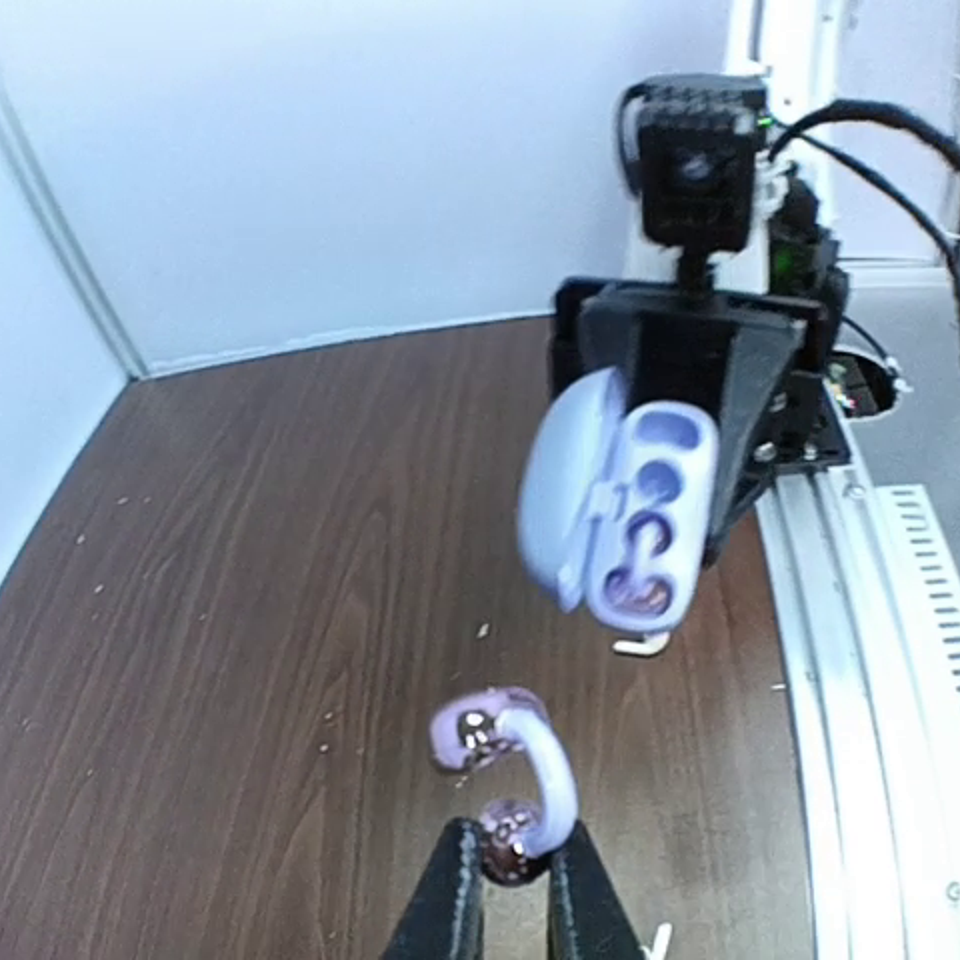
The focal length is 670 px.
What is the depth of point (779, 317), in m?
0.21
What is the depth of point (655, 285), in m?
0.23
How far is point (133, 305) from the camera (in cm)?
75.5
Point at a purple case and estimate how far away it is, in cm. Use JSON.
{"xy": [617, 491], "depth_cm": 17.3}
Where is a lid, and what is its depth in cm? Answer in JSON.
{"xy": [567, 465], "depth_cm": 16.0}
